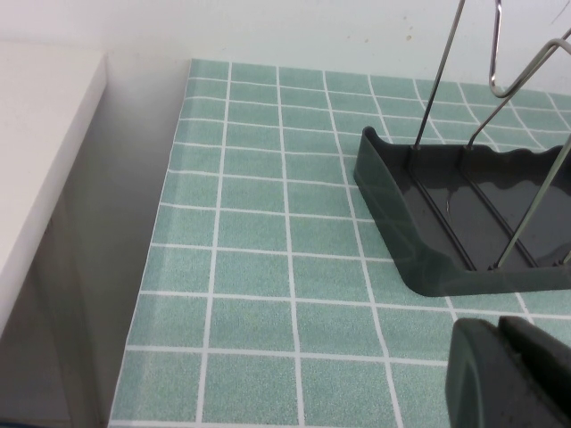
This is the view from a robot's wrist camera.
Q: Can you see the white ledge? Reply YES or NO.
A: YES
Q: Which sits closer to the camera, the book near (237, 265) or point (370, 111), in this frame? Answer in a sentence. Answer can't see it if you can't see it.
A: can't see it
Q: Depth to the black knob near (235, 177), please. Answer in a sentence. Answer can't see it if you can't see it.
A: can't see it
